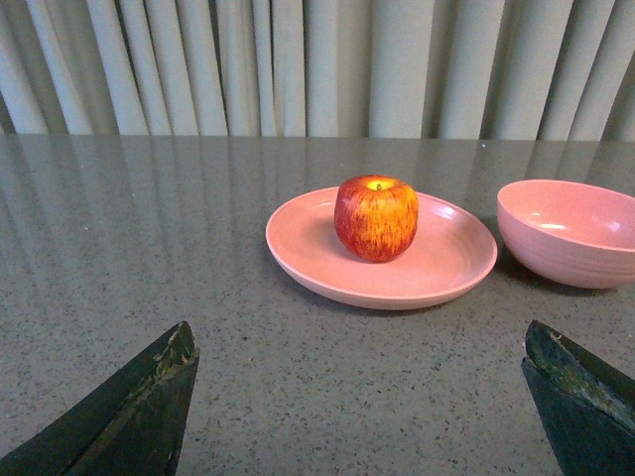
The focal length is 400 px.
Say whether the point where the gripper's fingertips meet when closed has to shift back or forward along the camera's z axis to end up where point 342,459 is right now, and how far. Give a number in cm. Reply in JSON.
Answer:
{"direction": "forward", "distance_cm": 9.3}

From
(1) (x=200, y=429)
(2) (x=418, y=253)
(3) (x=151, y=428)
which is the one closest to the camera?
(3) (x=151, y=428)

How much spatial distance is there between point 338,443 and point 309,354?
64 mm

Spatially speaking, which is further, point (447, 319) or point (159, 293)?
point (159, 293)

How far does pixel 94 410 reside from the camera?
0.069m

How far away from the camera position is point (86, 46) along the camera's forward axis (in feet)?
2.141

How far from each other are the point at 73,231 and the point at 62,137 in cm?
38.8

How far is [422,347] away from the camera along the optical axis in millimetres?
263

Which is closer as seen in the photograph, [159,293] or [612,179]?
[159,293]

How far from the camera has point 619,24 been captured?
2.010 feet

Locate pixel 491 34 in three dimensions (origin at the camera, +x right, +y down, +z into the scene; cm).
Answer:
(27.6, -33.2, 62.1)

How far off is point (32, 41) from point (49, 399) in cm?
67.6

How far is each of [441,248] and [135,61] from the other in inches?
23.21

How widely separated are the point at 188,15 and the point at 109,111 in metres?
0.235

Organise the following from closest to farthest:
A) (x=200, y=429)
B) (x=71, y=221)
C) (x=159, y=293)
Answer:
(x=200, y=429) → (x=159, y=293) → (x=71, y=221)

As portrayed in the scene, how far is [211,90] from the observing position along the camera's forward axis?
0.675 meters

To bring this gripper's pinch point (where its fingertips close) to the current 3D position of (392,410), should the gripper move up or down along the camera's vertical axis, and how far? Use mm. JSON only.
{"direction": "down", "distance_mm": 72}

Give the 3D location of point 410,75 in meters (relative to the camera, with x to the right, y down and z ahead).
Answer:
(0.155, -0.281, 0.659)

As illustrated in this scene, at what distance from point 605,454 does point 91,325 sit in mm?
293

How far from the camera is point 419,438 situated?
205mm

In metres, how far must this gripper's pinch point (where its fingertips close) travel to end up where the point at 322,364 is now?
0.156

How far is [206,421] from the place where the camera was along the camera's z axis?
0.695 ft

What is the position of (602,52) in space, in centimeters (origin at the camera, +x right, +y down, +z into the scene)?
(46.7, -31.3, 64.2)

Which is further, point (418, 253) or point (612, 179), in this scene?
point (612, 179)

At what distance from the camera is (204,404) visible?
22.2 centimetres

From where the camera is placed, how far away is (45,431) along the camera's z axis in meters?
0.064

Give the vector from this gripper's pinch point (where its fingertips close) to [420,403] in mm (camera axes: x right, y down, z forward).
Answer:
(50, 69, 123)
